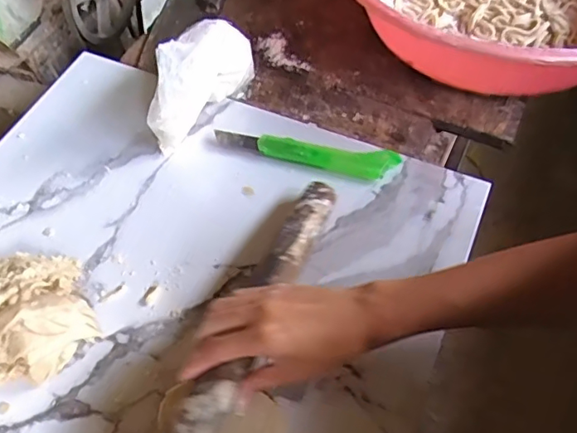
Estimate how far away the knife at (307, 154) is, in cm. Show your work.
Edge pixels: (215, 137), (402, 162)
Real size across the line of sight ≈ 19.5 cm
Size in the image = √((402 - 215)² + (162 - 137)²) = 189 px
Focal length ≈ 540 px
Depth = focal length · real size / size in the image = 540 · 19.5 / 189 = 55.7 cm
